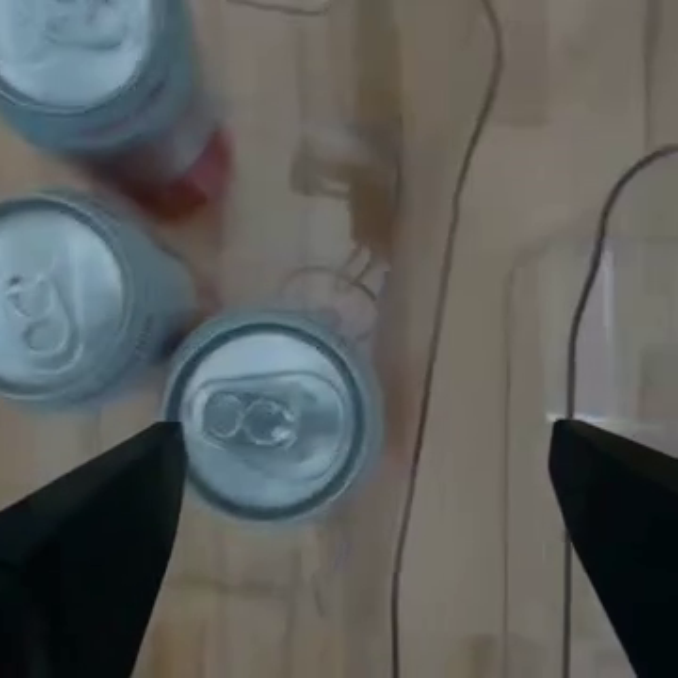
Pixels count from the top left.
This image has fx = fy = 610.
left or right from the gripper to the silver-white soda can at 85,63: Left.
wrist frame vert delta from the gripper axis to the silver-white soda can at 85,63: Up 7.1 cm.
